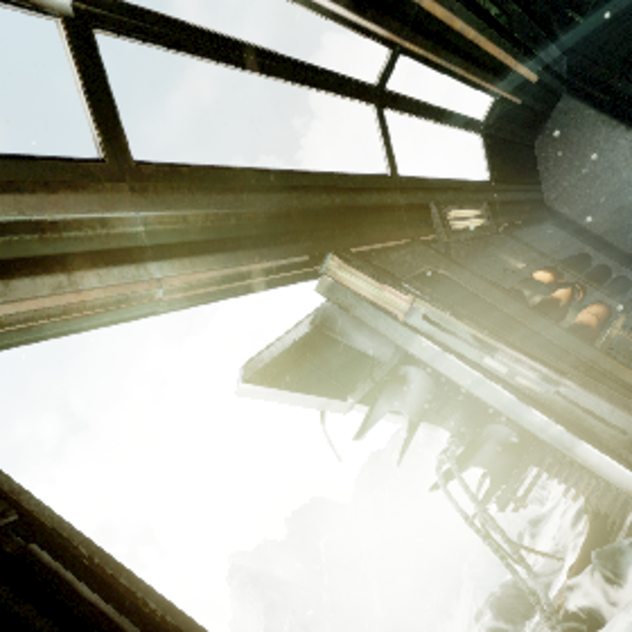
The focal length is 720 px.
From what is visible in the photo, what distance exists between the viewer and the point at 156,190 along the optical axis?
3.67 m

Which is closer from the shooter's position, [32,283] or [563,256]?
[32,283]

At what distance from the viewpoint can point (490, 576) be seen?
15048mm

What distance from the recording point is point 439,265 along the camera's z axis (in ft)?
20.4

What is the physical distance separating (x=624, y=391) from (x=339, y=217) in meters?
2.52

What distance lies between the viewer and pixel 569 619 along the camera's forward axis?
3958 millimetres

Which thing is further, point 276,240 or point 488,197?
point 488,197

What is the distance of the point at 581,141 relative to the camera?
12.7m

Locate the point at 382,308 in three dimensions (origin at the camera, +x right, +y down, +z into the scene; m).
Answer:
(0.43, -0.01, 4.76)

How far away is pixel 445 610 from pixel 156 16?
49.6ft

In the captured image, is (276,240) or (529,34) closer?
(276,240)

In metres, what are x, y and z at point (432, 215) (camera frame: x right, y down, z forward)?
(1.13, -0.88, 7.37)

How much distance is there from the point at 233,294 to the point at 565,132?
399 inches

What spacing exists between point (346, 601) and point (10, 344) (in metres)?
19.9

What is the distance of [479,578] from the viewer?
50.5ft

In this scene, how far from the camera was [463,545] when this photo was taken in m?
16.7

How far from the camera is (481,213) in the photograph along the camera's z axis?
8950 millimetres

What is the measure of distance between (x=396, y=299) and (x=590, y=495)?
6.56 ft

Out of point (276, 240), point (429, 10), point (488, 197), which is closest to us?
point (276, 240)

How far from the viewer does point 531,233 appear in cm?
1084

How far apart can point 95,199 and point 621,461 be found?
3470mm

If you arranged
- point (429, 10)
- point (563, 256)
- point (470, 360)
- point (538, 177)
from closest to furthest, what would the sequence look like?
point (470, 360) → point (429, 10) → point (563, 256) → point (538, 177)

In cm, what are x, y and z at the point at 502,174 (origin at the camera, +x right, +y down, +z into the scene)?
(252, -176, 1045)
